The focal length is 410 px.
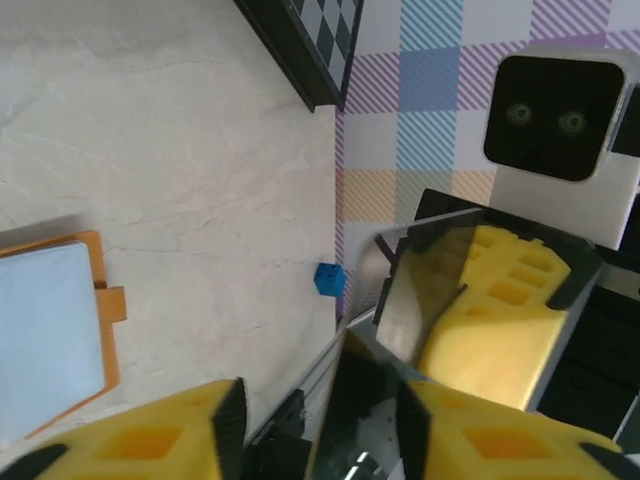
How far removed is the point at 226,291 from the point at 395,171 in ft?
1.247

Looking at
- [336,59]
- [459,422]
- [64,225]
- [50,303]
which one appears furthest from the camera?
[336,59]

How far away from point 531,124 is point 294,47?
31.8 cm

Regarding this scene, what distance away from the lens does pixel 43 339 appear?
211mm

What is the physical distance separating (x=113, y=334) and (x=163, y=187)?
0.109 metres

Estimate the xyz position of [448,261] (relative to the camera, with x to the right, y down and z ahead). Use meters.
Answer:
(0.032, 0.005, 0.103)

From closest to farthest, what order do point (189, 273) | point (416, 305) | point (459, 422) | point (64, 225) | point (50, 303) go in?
point (459, 422)
point (416, 305)
point (50, 303)
point (64, 225)
point (189, 273)

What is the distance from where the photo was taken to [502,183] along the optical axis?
6.76 inches

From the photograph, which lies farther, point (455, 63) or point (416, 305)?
point (455, 63)

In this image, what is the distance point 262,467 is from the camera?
44.2cm

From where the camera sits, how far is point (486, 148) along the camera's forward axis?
0.552 ft

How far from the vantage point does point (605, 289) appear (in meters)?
0.155

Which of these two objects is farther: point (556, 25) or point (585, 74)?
point (556, 25)

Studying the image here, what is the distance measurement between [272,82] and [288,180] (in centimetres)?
10.9

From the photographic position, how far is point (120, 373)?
0.279 m

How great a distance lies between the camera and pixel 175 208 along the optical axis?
0.316 metres

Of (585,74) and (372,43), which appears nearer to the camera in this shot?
(585,74)

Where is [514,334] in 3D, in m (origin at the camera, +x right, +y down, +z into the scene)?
(0.050, 0.024, 0.104)

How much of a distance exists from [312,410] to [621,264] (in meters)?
0.534

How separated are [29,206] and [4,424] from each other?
0.361 ft

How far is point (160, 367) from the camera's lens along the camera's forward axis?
0.313m

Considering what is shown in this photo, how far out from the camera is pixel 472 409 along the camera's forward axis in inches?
2.86

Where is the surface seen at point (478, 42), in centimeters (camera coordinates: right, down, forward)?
(22.3, -27.8, 57.9)
